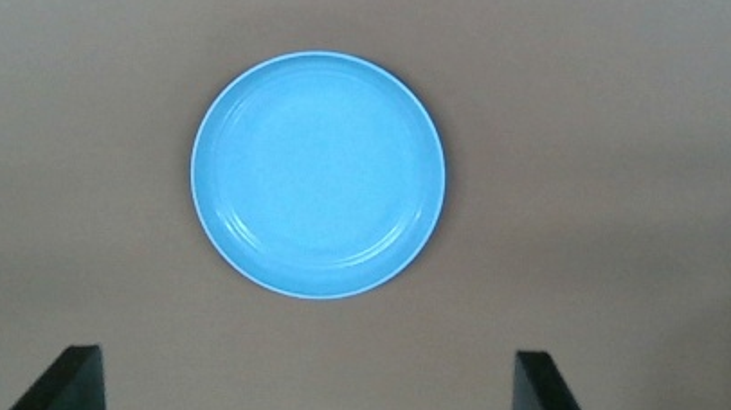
> Please work out how wide the blue plate is. I need it in metres. Return JSON.
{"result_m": 0.200}
